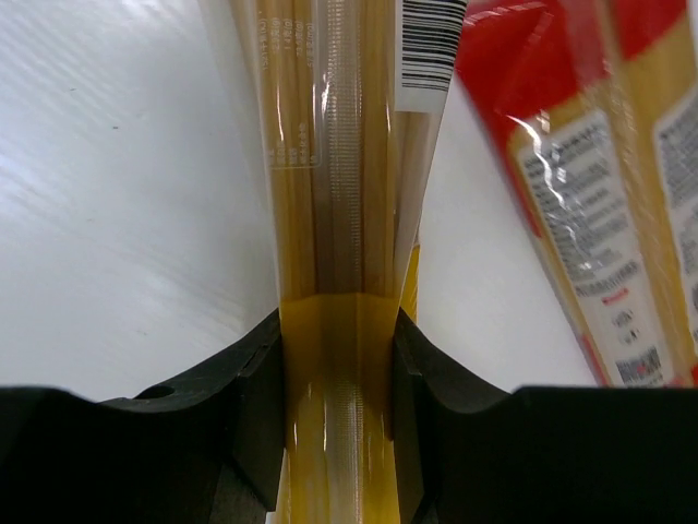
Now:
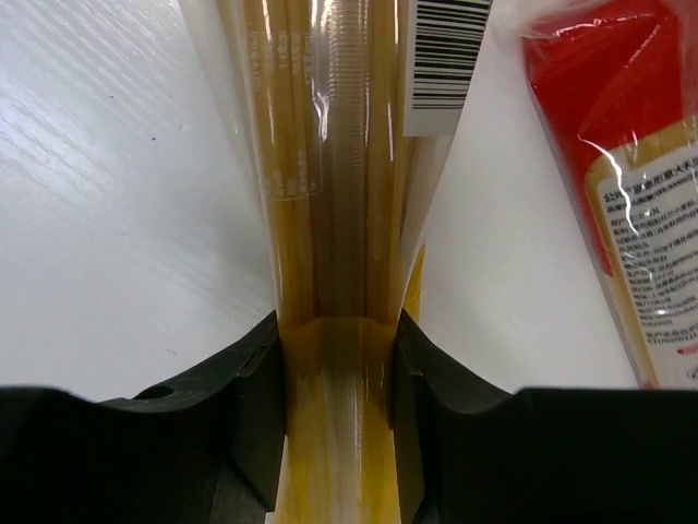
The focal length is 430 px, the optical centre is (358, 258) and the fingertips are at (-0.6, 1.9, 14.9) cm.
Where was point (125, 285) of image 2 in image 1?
[102, 276]
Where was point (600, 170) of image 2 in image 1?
[518, 140]
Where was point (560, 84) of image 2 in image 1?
[476, 66]
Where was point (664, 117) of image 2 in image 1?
[564, 90]
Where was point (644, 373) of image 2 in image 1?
[577, 326]
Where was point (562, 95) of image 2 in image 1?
[479, 75]
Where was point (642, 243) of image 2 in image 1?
[562, 204]
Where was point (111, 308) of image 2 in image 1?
[90, 302]
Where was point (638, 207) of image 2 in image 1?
[554, 172]
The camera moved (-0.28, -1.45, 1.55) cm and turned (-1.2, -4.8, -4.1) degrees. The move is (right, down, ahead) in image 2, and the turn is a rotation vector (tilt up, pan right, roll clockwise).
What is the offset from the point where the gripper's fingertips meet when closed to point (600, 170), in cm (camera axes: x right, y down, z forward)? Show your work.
Same point in image 1: (518, 140)
Lens distortion: small
Without the rotation = (518, 140) rotated by (1.2, 4.8, 4.1) degrees = (570, 139)
Shift in y = 139 − 170 = -31 px
Pixels from centre = 139 − 258 = -119 px
Depth = (focal length × move down − pixels from centre × move ahead) ÷ shift = (430 × (-1.45) − (-119) × 1.55) ÷ (-31) = (-623.5 − (-184.45)) ÷ (-31) = -439.05 ÷ (-31) = 14.2 cm
Right of the camera = (x − centre x) × depth ÷ focal length = (600 − 358) × 14.2 ÷ 430 = 8.0 cm
Down from the camera = (y − centre y) × depth ÷ focal length = (170 − 258) × 14.2 ÷ 430 = -2.9 cm
Offset = (right, down, depth) − fingertips = (8.0, -2.9, 14.2) − (-0.6, 1.9, 14.9) = (8.6, -4.8, -0.7) cm
If I closed now, would that point be between the fingertips? no
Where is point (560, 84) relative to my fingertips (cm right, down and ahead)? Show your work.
Same point in image 1: (476, 66)
Lens distortion: small
Without the rotation = (476, 66) rotated by (1.2, 4.8, 4.1) degrees = (532, 60)
Shift in x = 532 − 560 = -28 px
Pixels from centre = 532 − 358 = 174 px
Depth = (focal length × move right − pixels from centre × move ahead) ÷ shift = (430 × (-0.28) − 174 × 1.55) ÷ (-28) = (-120.4 − 269.7) ÷ (-28) = -390.1 ÷ (-28) = 13.9 cm
Right of the camera = (x − centre x) × depth ÷ focal length = (560 − 358) × 13.9 ÷ 430 = 6.5 cm
Down from the camera = (y − centre y) × depth ÷ focal length = (84 − 258) × 13.9 ÷ 430 = -5.6 cm
Offset = (right, down, depth) − fingertips = (6.5, -5.6, 13.9) − (-0.6, 1.9, 14.9) = (7.1, -7.5, -1.0) cm
If I closed now, would that point be between the fingertips? no
